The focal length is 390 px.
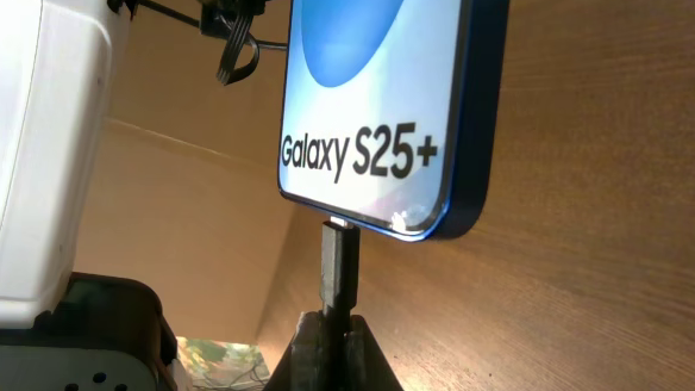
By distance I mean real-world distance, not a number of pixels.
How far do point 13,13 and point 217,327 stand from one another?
800 mm

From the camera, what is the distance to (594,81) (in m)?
0.328

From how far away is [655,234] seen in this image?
262 millimetres

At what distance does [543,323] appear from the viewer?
314 mm

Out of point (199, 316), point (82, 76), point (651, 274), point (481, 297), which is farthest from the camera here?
point (199, 316)

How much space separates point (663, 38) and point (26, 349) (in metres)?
0.455

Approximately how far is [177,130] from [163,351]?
58.5cm

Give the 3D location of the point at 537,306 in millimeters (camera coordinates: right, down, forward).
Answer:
(157, 92, 322)

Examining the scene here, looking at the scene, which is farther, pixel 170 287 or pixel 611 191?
pixel 170 287

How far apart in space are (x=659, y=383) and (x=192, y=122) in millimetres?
783

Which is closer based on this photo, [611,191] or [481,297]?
[611,191]

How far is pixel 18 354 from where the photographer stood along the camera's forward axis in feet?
0.625

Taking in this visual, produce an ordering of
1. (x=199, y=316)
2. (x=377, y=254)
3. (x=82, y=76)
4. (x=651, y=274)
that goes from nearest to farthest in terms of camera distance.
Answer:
1. (x=82, y=76)
2. (x=651, y=274)
3. (x=377, y=254)
4. (x=199, y=316)

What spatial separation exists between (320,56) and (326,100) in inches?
0.49

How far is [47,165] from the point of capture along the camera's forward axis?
19.0 cm

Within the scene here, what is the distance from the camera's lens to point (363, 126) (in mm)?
74

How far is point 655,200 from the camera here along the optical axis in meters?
0.267

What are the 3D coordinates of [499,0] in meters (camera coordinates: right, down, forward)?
(0.022, -0.028, 0.055)

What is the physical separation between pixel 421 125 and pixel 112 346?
0.226 m

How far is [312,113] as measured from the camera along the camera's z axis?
0.307 ft

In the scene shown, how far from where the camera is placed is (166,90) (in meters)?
0.750

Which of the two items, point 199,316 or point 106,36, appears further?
point 199,316

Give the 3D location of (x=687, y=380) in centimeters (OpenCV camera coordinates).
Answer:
(20.1, 10.9, 23.1)
